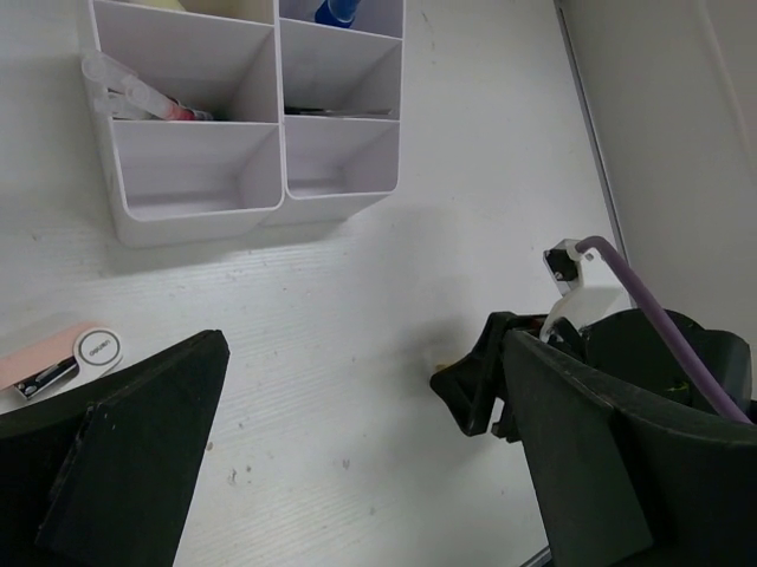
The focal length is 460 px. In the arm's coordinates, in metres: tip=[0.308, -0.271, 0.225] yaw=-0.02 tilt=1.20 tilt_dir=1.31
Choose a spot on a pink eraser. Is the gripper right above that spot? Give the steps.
Pink eraser: pixel (45, 360)
Going straight down, the gripper lands at: (212, 376)
Error right in the image ≈ -0.097 m
Error up in the image ≈ 0.004 m
Image right, in the arm's axes = (cos(yaw), sin(yaw)) = (cos(-0.02), sin(-0.02)) = (1.000, -0.020)
Image up, in the arm's axes = (-sin(yaw), cos(yaw)) = (0.020, 1.000)
Move = error right × image right + error up × image up = -0.097 × (1.000, -0.020) + 0.004 × (0.020, 1.000) = (-0.097, 0.006) m
Goal = tip + move = (0.308, -0.271) + (-0.097, 0.006) = (0.211, -0.265) m
Length of the move = √((-0.097)² + 0.006²) = 0.097 m
Lined up (within 0.02 m)? 0.097 ≥ 0.02, so no
